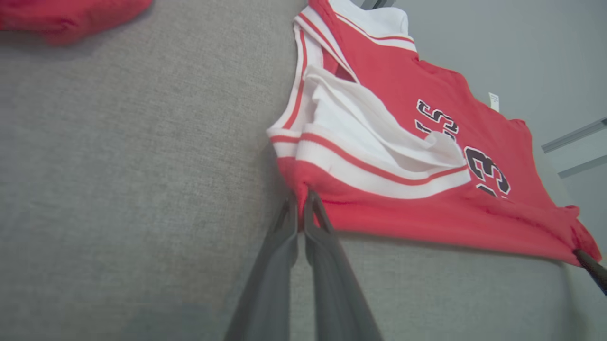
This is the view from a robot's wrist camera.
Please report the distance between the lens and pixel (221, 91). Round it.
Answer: 5 inches.
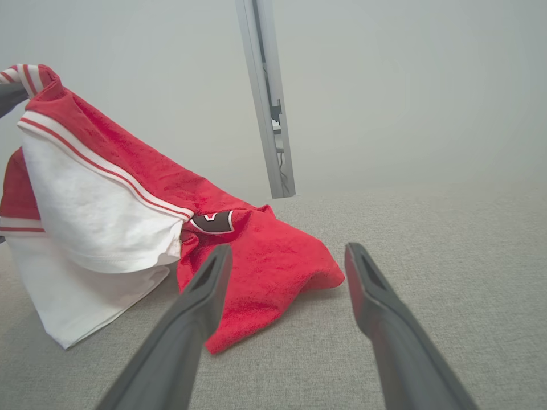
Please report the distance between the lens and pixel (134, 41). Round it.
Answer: 26 inches.
